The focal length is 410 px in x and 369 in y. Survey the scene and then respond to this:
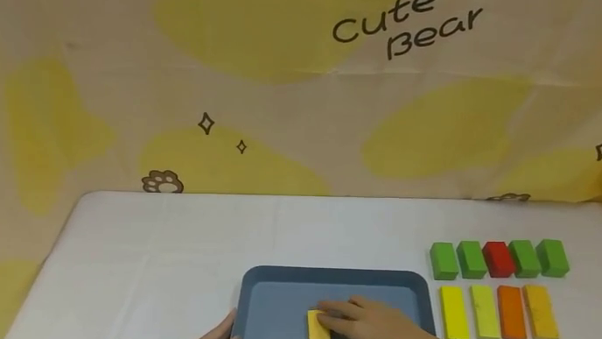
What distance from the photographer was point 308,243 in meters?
0.688

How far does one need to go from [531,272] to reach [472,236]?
4.29 inches

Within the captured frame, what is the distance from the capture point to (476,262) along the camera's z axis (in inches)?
25.07

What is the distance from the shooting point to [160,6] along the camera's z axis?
1.729 ft

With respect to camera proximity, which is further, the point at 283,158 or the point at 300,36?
the point at 283,158

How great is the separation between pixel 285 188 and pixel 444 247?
0.302 metres

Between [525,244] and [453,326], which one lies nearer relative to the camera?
[453,326]

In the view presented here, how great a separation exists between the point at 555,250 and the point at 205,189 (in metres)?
0.605

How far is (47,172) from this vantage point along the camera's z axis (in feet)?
2.061

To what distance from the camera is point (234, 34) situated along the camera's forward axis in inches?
21.87

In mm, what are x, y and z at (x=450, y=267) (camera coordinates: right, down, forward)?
(229, 165, 613)

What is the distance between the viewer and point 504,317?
0.578m

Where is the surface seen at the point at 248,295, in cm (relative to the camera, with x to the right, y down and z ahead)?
(-8.0, 21.1, 60.5)

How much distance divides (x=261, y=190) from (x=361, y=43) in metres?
0.339

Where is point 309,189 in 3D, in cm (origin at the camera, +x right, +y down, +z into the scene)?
(1.6, 4.2, 76.9)

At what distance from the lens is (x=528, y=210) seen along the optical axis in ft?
2.445

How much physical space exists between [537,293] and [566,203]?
0.796 ft

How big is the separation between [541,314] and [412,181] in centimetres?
30.3

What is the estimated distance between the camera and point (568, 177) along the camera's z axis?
26.97 inches

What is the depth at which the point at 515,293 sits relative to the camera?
0.603 m
